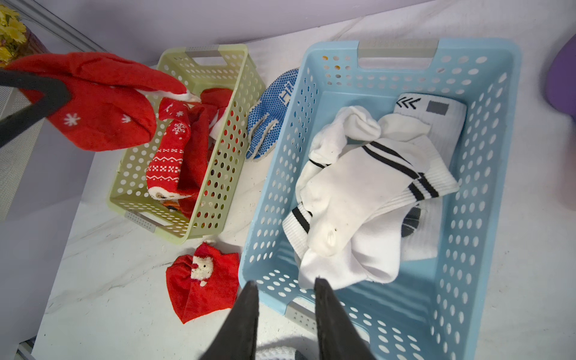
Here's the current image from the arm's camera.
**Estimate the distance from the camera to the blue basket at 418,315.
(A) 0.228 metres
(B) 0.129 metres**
A

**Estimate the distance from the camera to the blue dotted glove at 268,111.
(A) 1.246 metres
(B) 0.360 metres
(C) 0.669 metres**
B

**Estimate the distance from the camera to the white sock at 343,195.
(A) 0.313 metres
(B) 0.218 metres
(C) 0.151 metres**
B

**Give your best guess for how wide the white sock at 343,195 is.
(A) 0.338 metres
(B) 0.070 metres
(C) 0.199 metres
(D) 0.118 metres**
B

